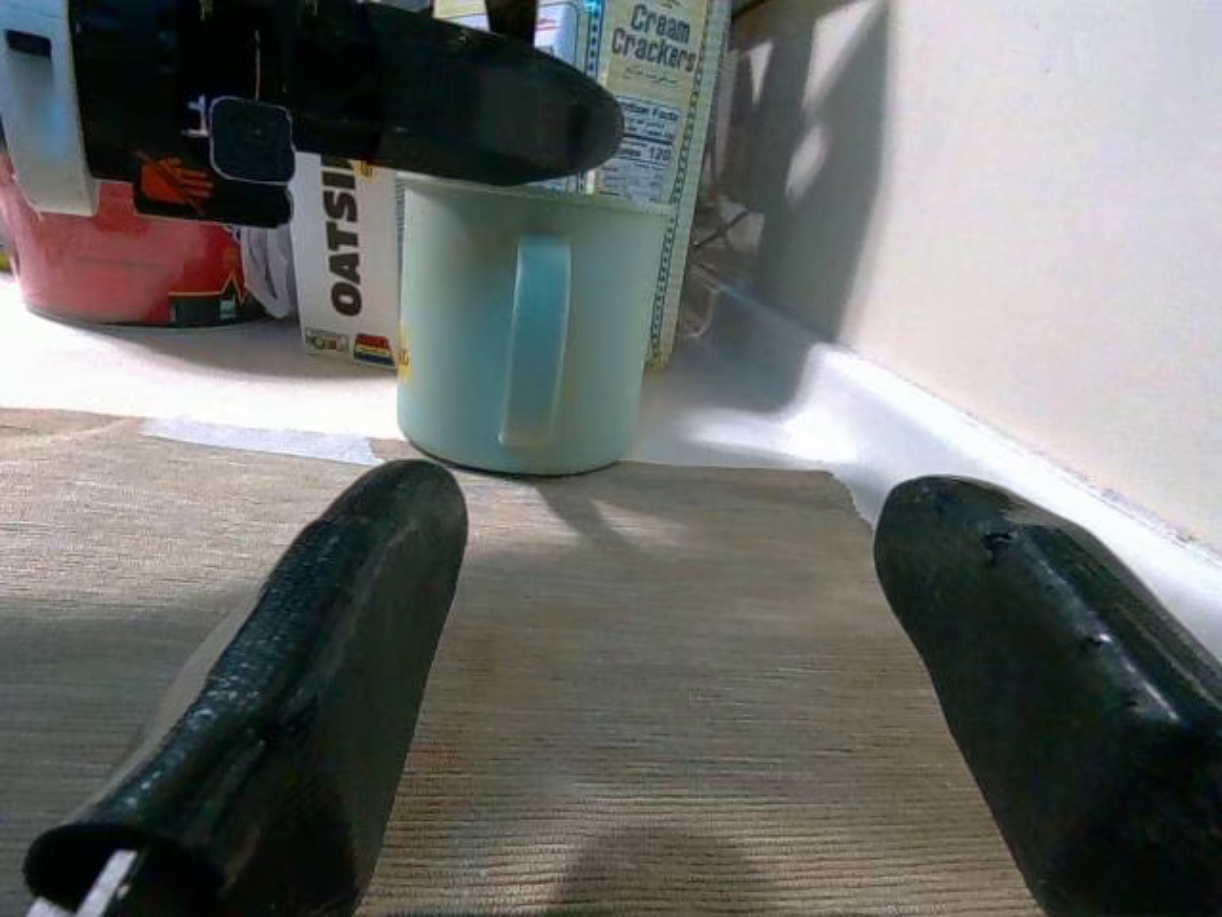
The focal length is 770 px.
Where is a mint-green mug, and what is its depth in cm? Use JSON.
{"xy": [527, 281], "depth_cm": 18.0}
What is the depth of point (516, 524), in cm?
19.1
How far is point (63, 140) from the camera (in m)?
0.123
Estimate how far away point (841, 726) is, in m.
0.134
